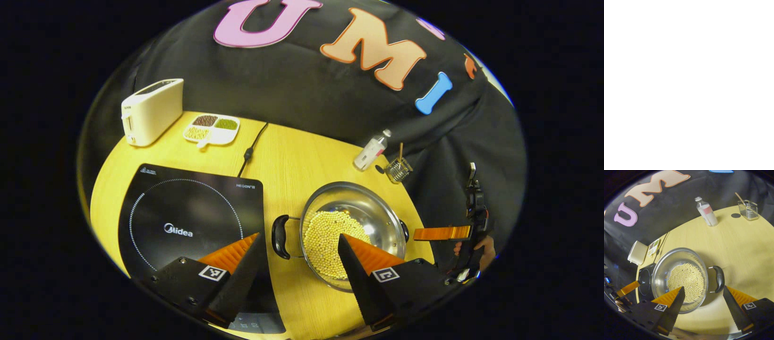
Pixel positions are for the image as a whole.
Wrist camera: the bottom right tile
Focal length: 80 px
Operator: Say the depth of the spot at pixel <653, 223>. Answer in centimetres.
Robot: 51.5
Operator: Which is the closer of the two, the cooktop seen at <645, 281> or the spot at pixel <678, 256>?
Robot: spot at pixel <678, 256>
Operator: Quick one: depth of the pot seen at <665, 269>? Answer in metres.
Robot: 0.354
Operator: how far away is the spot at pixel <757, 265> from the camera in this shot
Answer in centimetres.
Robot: 16.4
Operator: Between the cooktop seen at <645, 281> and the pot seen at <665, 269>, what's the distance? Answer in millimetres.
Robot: 203
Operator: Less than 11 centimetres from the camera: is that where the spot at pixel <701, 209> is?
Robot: nope
